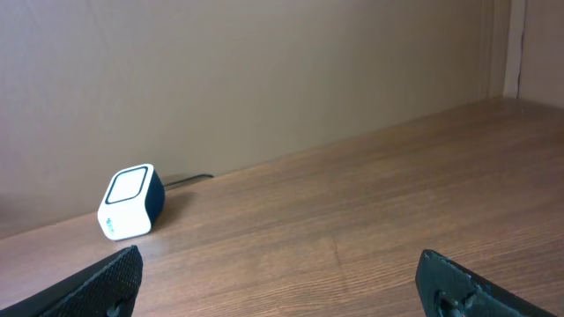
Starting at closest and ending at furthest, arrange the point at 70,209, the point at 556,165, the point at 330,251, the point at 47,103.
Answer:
the point at 330,251 < the point at 556,165 < the point at 47,103 < the point at 70,209

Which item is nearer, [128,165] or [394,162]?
[394,162]

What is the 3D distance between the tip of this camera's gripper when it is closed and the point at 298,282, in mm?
250

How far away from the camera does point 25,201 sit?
624 mm

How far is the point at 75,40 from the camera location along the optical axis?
50.9cm

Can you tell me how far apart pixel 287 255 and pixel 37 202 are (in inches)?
24.00

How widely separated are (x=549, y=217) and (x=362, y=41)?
41.3 centimetres

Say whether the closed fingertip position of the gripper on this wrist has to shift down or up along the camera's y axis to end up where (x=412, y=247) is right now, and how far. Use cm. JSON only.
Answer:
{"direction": "down", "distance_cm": 6.7}

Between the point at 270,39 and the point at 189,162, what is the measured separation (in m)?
0.31

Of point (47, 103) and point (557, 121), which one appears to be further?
point (47, 103)

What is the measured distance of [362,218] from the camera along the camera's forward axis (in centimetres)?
38.8

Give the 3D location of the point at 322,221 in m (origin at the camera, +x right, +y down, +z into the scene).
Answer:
(0.061, 0.091, 0.407)

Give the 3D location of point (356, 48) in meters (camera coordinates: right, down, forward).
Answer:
(0.155, -0.218, 0.572)

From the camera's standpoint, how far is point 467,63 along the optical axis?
61.1 cm

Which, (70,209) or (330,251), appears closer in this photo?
(330,251)

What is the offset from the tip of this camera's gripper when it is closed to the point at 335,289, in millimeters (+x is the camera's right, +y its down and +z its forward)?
(59, 104, 204)

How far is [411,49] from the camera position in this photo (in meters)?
0.58

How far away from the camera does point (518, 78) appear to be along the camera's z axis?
1.988 ft

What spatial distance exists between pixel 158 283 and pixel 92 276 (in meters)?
0.36

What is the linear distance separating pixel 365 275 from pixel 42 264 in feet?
1.81

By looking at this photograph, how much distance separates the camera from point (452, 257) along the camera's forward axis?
29.7 centimetres

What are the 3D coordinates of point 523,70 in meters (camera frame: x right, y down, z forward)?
(0.509, -0.183, 0.592)

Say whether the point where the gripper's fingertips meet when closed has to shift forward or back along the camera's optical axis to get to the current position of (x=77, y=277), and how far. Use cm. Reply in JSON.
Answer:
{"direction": "back", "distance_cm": 2.6}

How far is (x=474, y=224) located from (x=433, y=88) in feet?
1.28

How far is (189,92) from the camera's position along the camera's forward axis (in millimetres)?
570

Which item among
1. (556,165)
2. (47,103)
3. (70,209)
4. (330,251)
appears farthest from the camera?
(70,209)

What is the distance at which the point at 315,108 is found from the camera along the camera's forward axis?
61.3 centimetres
